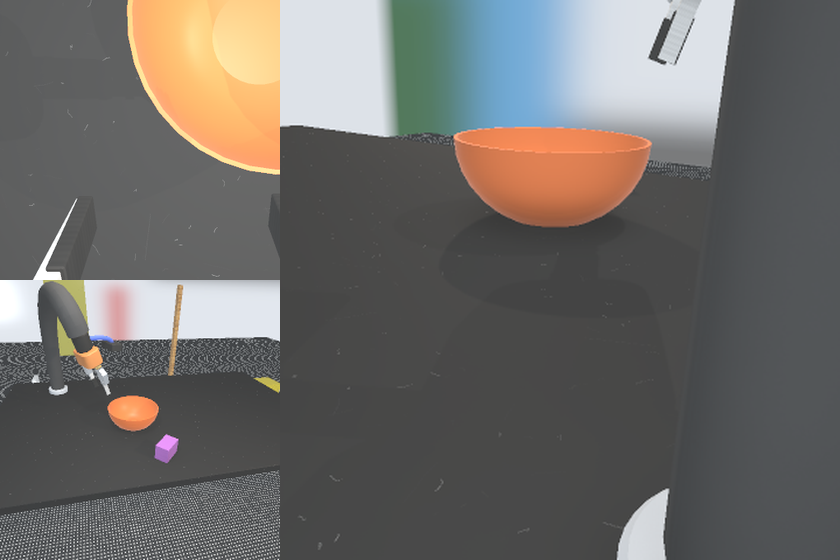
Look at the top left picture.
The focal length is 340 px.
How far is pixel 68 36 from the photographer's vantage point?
28.7 centimetres

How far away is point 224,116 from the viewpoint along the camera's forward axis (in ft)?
0.84

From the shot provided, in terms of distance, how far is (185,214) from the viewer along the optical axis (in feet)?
0.96

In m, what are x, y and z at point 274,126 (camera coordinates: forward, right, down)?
(0.250, 0.103, -0.010)

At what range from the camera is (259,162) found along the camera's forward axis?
0.21m

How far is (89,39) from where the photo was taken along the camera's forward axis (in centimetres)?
28.4

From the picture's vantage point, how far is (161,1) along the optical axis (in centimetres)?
23.8

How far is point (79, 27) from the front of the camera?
28.4 cm

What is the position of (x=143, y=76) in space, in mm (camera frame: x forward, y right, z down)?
(205, 2, -38)

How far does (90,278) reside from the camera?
0.31 meters

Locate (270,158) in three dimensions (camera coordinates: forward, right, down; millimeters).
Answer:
(221, 87, 13)

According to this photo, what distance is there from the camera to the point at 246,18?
0.26m
